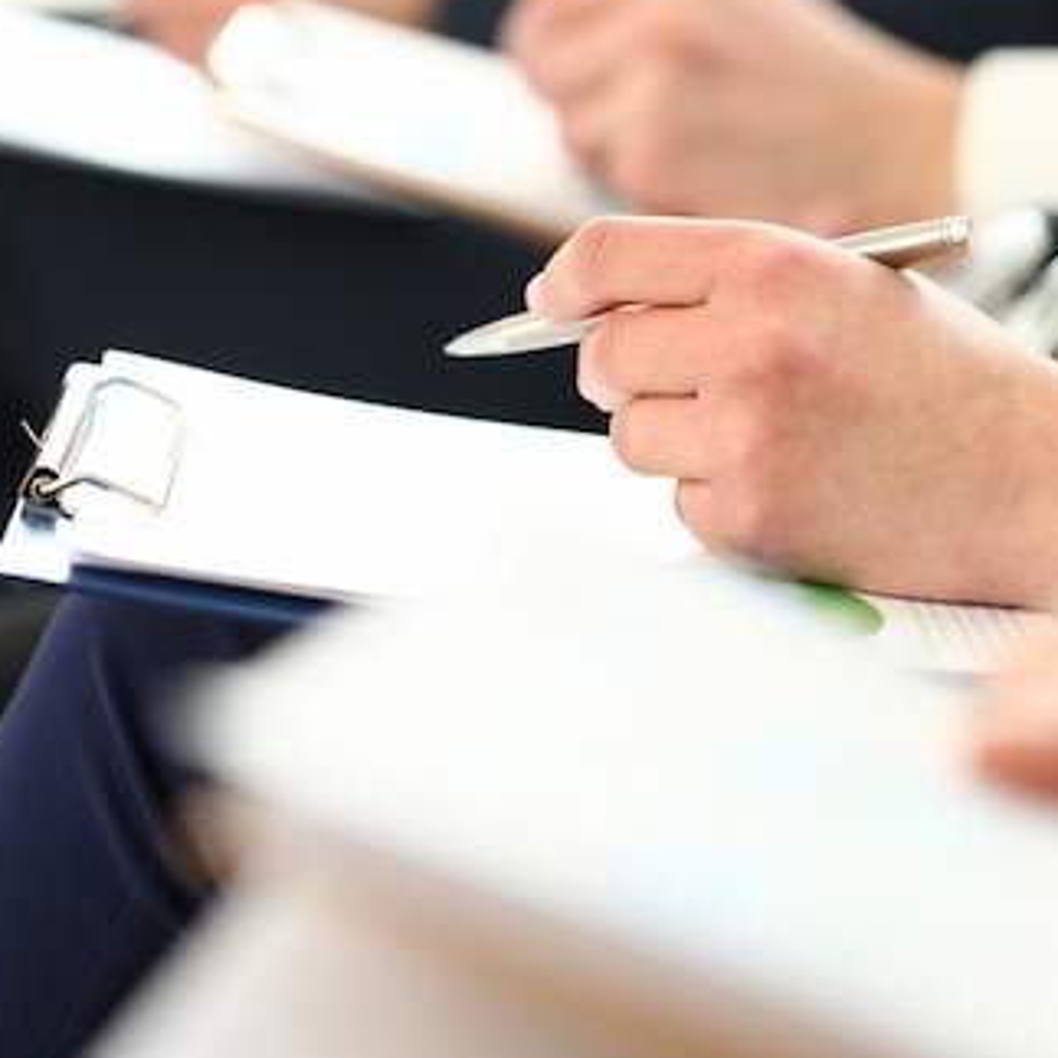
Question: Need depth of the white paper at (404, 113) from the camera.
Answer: Around 140.9 cm.

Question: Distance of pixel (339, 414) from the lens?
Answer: Around 108.5 cm.

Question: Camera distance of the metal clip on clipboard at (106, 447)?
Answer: Close to 102.5 cm.

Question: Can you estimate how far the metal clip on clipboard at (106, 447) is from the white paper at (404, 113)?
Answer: Looks like 40.1 cm.

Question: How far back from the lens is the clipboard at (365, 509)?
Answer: 102.8 cm.

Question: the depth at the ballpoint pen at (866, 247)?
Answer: 105.6 cm from the camera.

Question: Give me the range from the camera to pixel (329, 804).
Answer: Depth: 74.3 cm.

